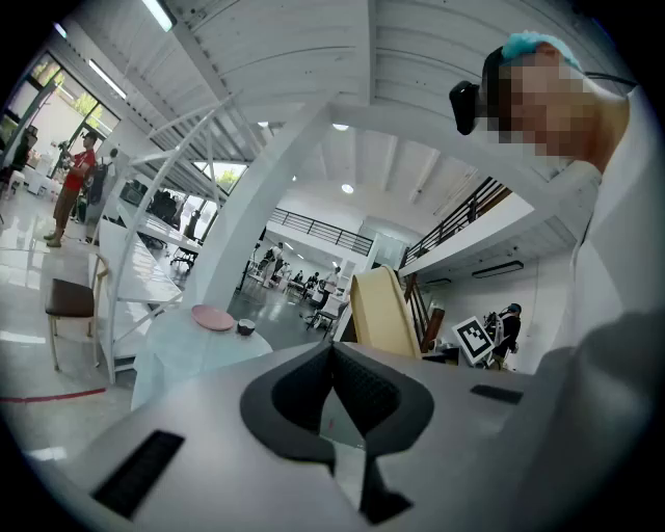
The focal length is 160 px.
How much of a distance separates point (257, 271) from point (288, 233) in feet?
9.039

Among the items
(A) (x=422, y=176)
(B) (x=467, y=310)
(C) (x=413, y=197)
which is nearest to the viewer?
(B) (x=467, y=310)

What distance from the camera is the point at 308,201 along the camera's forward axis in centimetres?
741.1

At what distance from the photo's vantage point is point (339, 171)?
22.140 feet

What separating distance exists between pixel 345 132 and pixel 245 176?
5539 mm

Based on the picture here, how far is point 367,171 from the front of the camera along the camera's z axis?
6.274 meters

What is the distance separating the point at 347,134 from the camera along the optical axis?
4610 millimetres

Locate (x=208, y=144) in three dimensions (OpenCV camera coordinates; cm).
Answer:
(-70.4, -68.7, 62.2)

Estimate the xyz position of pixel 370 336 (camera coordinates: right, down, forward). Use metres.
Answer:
(0.039, 0.073, 0.150)

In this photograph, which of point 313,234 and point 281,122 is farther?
point 313,234

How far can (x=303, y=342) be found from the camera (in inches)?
93.34

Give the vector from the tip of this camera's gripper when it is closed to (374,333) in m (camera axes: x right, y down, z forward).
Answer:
(0.036, 0.016, 0.041)

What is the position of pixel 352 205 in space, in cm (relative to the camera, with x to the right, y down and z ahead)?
(97.8, -284.1, 711.0)

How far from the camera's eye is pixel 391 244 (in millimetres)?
6724

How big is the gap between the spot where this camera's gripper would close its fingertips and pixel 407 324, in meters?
0.078

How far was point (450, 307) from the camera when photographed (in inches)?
142.42

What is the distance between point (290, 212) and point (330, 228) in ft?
7.103

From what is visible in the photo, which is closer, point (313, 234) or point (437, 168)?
point (437, 168)

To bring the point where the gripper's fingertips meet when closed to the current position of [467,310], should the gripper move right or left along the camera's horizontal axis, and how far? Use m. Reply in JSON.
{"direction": "right", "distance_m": 3.075}

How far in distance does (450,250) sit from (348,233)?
15.228ft

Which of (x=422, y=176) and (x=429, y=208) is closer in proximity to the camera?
(x=422, y=176)

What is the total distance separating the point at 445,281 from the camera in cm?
395.6

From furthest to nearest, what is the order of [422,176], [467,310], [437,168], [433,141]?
1. [422,176]
2. [437,168]
3. [467,310]
4. [433,141]

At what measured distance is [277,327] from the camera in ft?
8.132

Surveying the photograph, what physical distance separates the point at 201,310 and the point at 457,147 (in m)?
2.288

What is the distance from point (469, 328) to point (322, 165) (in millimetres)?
8013

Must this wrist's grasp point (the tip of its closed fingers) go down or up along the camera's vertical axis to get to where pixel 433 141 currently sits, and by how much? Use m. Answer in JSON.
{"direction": "up", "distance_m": 1.172}
